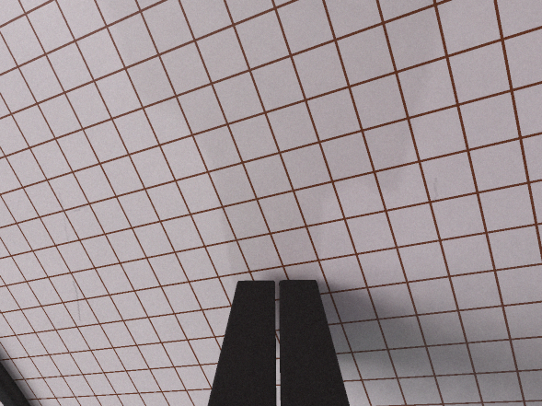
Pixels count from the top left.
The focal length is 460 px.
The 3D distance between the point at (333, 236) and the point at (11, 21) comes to 8.4 cm.
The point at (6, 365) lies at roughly 15.4 cm from the camera.
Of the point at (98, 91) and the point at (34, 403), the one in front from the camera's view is the point at (98, 91).
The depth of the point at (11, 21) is 9.9 cm.
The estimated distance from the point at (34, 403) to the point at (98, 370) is 3.8 cm.
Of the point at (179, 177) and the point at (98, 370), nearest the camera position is the point at (179, 177).
